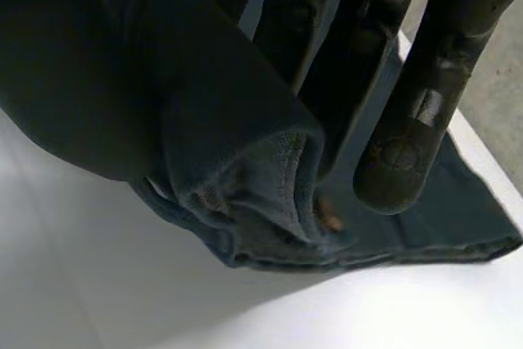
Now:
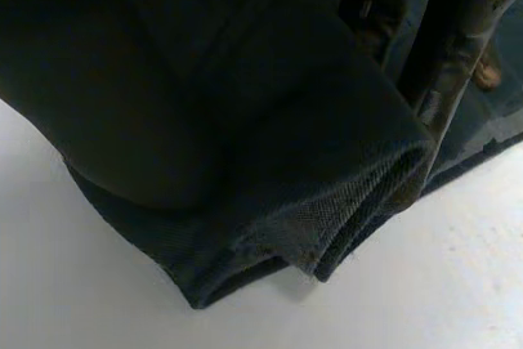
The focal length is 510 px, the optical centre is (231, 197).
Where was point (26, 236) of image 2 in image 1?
out of view
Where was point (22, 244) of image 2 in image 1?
out of view
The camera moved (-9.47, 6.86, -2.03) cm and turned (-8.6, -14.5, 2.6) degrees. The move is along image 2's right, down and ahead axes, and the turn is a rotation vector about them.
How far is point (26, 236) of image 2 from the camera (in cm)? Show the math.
Same point in image 1: out of view, so can't triangulate
Depth by eye ≈ 12.5 cm
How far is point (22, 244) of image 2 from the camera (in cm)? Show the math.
Same point in image 1: out of view, so can't triangulate
Depth by eye ≈ 12.4 cm
